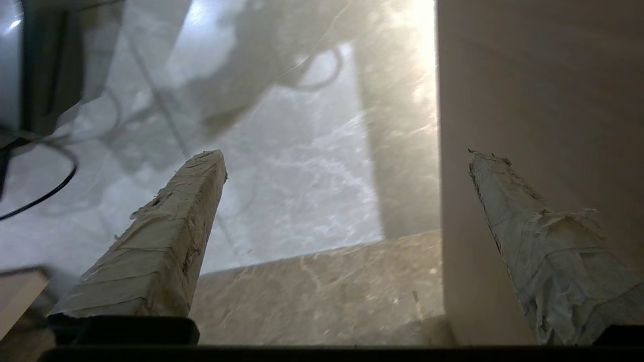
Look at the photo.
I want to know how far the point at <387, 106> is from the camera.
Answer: 552 mm
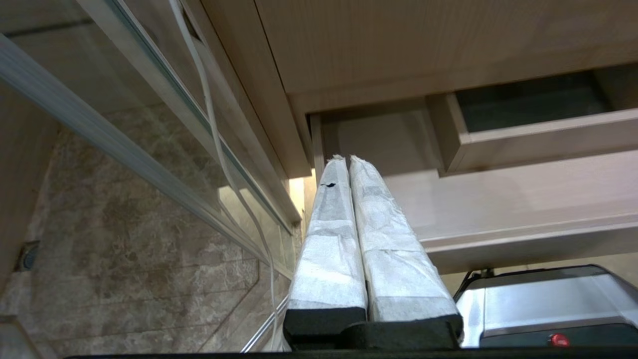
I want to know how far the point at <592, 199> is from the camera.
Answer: 631 mm
